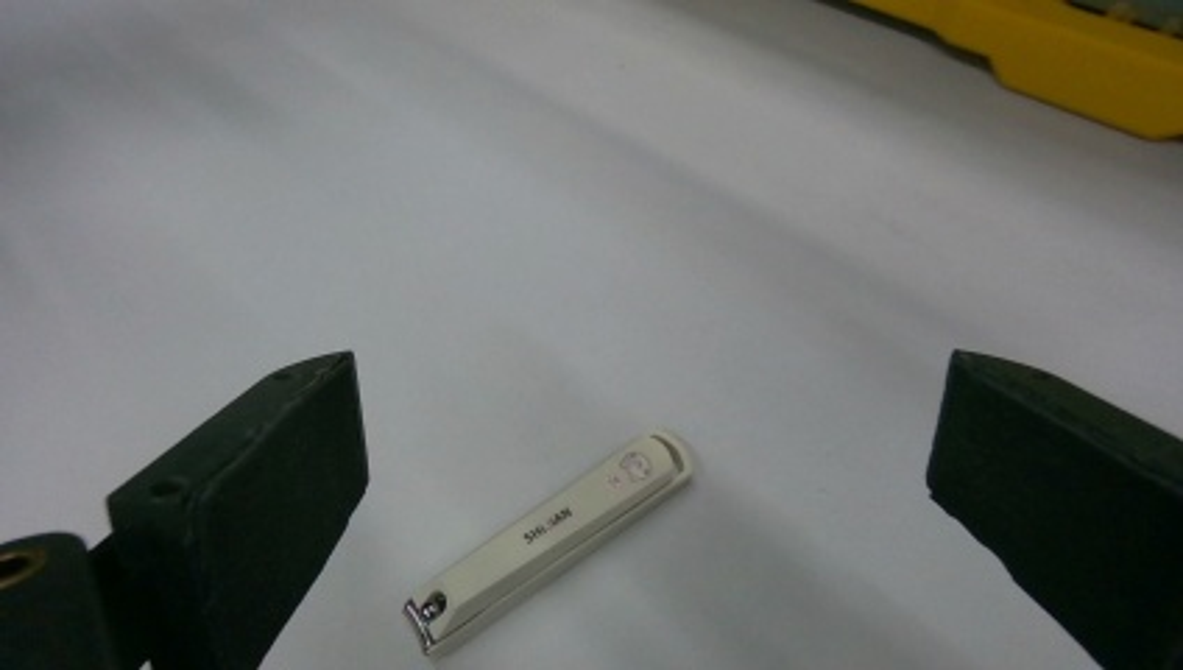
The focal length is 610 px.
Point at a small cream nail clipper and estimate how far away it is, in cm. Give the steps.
Pixel: (559, 542)
Edge pixels: (416, 631), (682, 447)
Size in the image = sqrt((682 - 416)**2 + (631 - 447)**2) = 323 px
True size ~ 7.1 cm
Depth = focal length * true size / size in the image = 610 * 7.1 / 323 = 13.4 cm
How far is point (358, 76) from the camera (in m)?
0.24
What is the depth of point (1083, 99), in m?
0.20
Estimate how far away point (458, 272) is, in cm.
18.3
